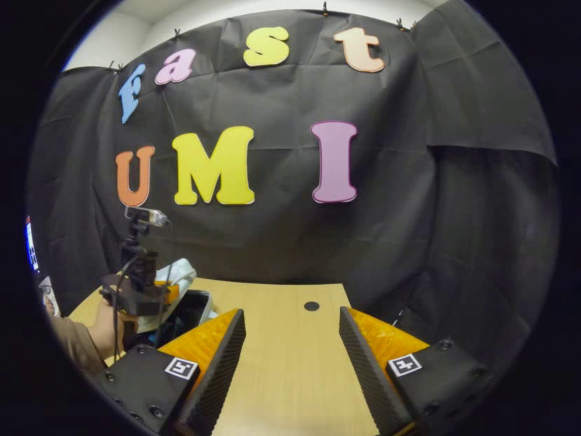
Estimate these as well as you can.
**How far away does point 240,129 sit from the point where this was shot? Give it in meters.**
around 0.801m

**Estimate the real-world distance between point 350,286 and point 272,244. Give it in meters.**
around 0.399m

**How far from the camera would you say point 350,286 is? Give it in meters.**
around 0.940m

